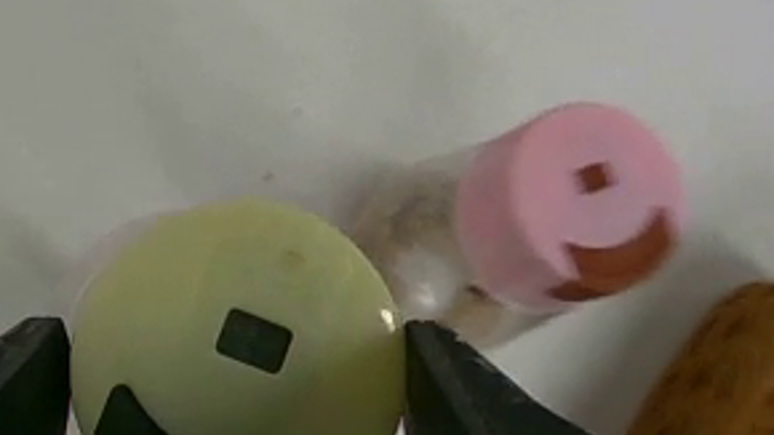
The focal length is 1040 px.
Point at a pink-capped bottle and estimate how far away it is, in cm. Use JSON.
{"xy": [519, 228], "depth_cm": 24.2}
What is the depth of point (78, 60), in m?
0.333
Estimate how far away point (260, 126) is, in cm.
34.5
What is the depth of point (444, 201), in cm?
28.4
